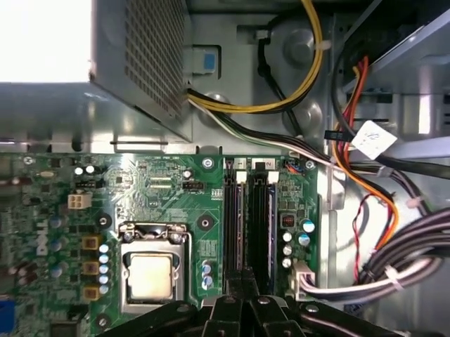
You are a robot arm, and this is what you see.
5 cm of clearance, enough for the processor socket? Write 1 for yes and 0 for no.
1
